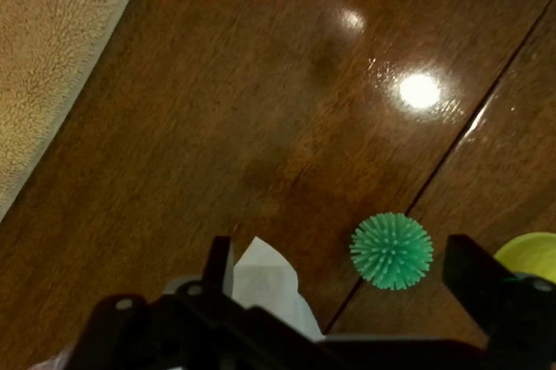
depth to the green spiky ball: 7 inches
